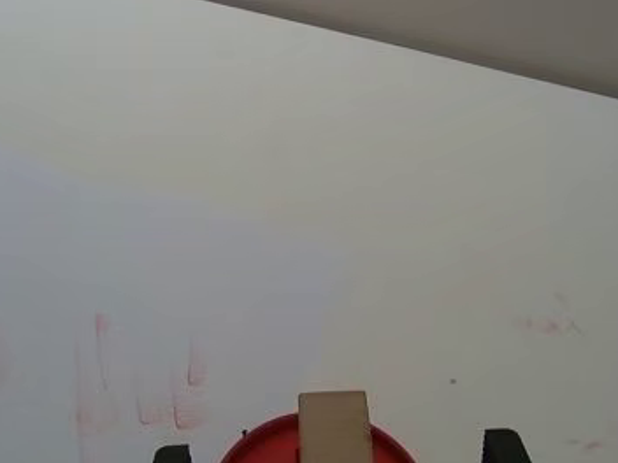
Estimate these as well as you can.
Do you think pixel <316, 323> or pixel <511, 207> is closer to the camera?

pixel <316, 323>

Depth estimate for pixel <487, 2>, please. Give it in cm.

39

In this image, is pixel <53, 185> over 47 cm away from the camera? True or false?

False

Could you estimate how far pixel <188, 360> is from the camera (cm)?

24

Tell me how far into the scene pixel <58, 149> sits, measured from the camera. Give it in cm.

31

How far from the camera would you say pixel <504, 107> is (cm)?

37

